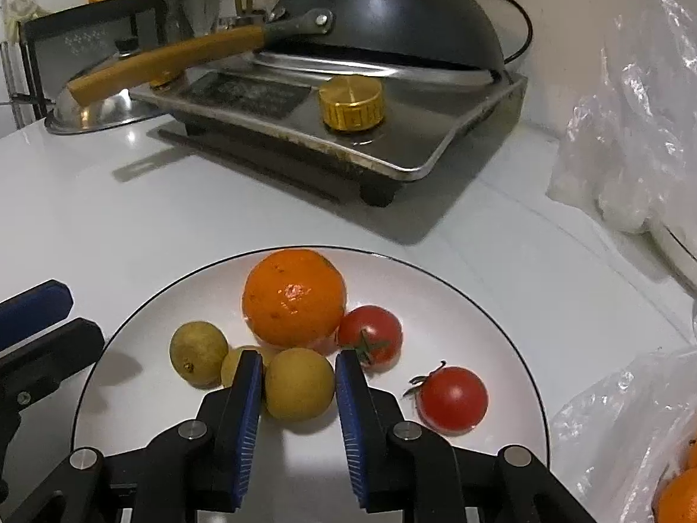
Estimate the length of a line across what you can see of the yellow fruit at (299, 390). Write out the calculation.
Real size ≈ 2.4 cm
Endpoints: (299, 347), (299, 420)
Size in the image = 420 − 347 = 73 px
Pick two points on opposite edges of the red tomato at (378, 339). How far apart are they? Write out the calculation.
Real size ≈ 2.8 cm
Endpoints: (341, 321), (400, 350)
Size in the image = √((400 − 341)² + (350 − 321)²) = 66 px
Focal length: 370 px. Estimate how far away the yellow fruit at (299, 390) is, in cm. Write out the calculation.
Distance from the camera = focal length × real size / size in the image = 370 × 2.4 / 73 = 12.2 cm
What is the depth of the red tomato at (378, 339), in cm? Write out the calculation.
Distance from the camera = focal length × real size / size in the image = 370 × 2.8 / 66 = 15.7 cm
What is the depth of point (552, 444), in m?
0.122
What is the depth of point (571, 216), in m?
0.270
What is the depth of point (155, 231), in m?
0.245
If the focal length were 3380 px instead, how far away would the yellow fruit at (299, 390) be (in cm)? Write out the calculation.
Distance from the camera = focal length × real size / size in the image = 3380 × 2.4 / 73 = 111.1 cm
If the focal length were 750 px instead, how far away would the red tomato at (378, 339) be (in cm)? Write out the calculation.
Distance from the camera = focal length × real size / size in the image = 750 × 2.8 / 66 = 31.8 cm
